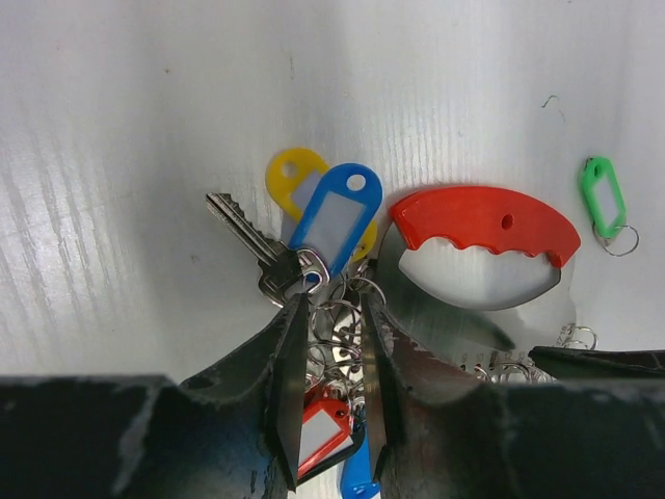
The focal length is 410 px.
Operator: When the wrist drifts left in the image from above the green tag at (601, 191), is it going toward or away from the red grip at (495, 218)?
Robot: Toward.
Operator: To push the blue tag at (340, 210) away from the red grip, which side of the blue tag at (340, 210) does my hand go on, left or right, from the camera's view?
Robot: Right.
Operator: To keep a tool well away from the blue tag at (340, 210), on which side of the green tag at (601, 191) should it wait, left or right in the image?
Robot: Right.
